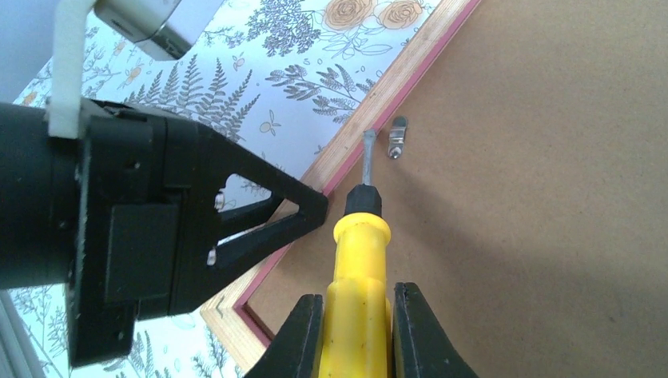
> Determine whether the yellow-handled screwdriver near (x=360, y=261) is positioned farther from the camera than the spot at (x=404, y=276).
nope
> camera to the spot at (x=465, y=269) distance pls
Approximately 14.2 cm.
> What is the distance between the yellow-handled screwdriver near (x=360, y=261) and the spot at (x=465, y=269), measured point to point?
The distance is about 6.6 cm.
> What is the depth separation between the spot at (x=105, y=122) and the spot at (x=638, y=231), the farther of the two?
The gap is 4.5 cm.
> what depth is the spot at (x=582, y=301) at
Roughly 12.3 cm from the viewpoint.
